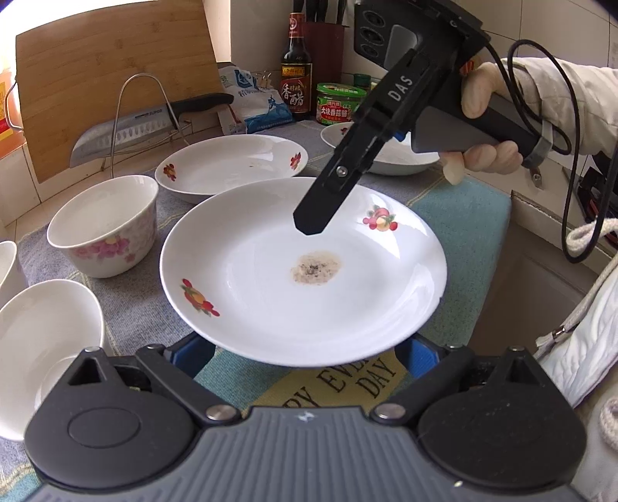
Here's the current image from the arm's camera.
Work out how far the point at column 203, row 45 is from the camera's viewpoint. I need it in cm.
Around 38.4 cm.
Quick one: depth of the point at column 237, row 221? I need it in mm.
About 197 mm.
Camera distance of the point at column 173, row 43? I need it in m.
The camera is 0.342 m from the point at column 173, row 43.
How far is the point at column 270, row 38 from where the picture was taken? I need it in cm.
About 50.4 cm.
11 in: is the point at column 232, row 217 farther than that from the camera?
No.
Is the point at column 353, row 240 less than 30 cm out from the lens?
Yes.
